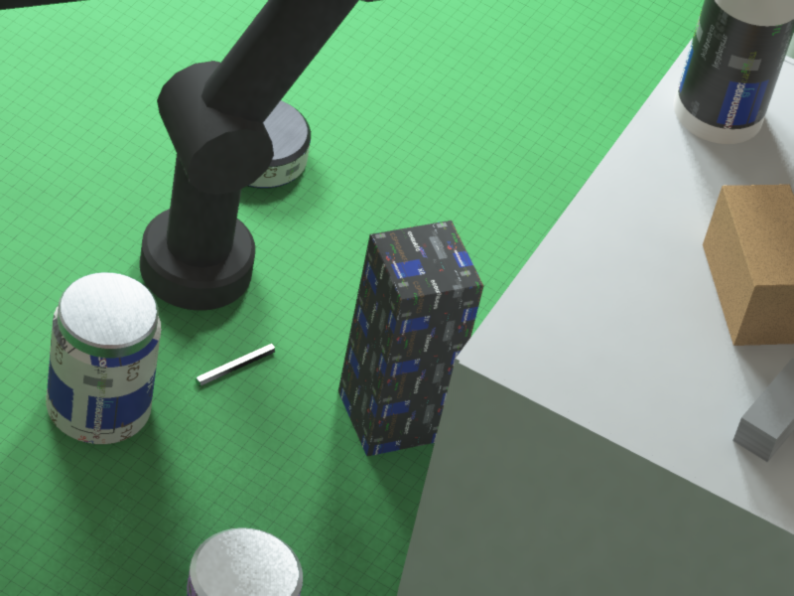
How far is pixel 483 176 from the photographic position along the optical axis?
2460mm

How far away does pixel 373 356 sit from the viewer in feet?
7.132

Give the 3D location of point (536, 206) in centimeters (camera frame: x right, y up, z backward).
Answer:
(12.2, 8.0, -244.5)

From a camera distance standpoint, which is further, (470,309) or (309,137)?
(309,137)

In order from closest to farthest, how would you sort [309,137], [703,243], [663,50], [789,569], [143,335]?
[789,569]
[703,243]
[143,335]
[309,137]
[663,50]

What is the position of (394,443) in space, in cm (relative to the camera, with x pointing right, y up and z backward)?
(-0.2, -11.6, -223.2)

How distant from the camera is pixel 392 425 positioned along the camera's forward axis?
2213mm

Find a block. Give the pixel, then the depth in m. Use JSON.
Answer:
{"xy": [769, 417], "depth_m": 1.802}

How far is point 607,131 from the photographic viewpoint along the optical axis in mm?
2520

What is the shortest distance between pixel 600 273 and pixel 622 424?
5.14 inches

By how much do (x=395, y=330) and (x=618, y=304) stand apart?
281 mm

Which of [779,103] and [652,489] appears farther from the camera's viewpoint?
[779,103]

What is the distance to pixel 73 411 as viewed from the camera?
7.127ft

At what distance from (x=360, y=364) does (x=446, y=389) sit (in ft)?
0.230

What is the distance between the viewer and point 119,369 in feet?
6.989

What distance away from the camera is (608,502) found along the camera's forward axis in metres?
1.840

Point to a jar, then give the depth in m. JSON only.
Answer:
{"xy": [103, 359], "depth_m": 2.125}

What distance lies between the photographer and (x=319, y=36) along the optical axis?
2.135 meters

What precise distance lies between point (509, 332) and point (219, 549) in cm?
37.1
